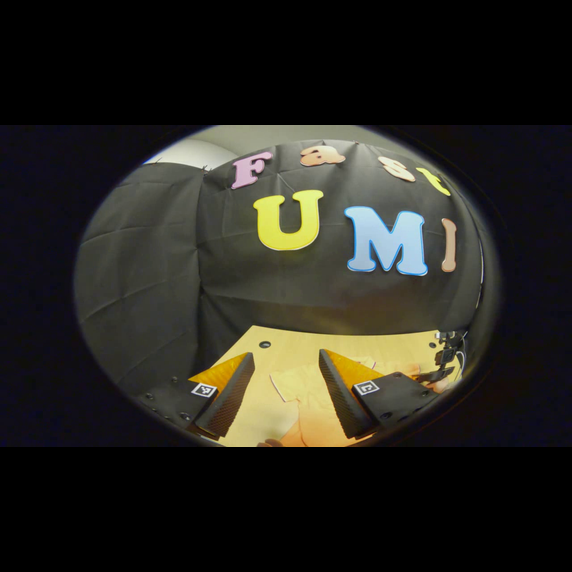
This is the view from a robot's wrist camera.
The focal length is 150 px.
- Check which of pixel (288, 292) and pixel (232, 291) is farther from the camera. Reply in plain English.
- Pixel (232, 291), it's more distant.
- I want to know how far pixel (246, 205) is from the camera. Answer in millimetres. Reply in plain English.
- It's roughly 751 mm from the lens.
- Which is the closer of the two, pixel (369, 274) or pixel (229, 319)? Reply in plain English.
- Closer: pixel (369, 274)
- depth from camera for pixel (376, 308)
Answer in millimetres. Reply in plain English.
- It's about 578 mm away.
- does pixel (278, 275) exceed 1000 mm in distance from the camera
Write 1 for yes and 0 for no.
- 0
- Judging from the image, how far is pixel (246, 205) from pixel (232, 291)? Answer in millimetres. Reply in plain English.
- Just about 639 mm.
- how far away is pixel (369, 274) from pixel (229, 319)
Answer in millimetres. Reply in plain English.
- Roughly 879 mm.
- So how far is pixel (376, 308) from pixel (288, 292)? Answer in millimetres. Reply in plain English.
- Just about 446 mm.
